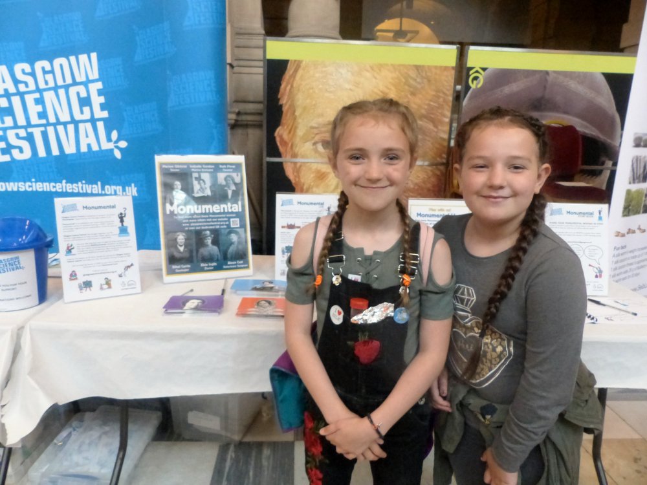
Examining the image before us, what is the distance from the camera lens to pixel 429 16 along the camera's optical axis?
16.6ft

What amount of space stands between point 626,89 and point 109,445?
3.05 m

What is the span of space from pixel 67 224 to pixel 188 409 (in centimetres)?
104

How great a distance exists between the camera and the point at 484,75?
2.25m

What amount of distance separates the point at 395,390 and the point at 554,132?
211cm

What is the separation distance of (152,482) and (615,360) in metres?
1.72

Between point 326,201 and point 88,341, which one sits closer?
point 88,341

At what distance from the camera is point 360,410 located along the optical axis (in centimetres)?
96

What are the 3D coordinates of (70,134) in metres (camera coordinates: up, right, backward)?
(0.43, -1.00, -1.67)

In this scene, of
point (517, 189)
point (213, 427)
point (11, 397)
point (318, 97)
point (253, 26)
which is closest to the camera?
point (517, 189)

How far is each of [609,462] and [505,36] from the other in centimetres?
521

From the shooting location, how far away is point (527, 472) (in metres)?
0.96

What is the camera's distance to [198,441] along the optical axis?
192 cm

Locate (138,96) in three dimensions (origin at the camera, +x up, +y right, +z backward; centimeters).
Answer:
(60, -76, -172)

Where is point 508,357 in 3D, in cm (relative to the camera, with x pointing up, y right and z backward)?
(-25, 40, -92)

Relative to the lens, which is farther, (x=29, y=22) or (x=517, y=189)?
(x=29, y=22)

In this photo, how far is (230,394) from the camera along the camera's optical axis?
70.9 inches

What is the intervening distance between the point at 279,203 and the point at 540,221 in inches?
35.0

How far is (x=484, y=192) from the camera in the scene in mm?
869

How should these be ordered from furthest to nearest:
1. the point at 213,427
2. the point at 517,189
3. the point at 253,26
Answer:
the point at 253,26 → the point at 213,427 → the point at 517,189

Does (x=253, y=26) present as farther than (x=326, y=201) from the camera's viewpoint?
Yes

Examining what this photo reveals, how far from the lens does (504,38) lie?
5441mm

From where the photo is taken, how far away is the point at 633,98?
2.22 m
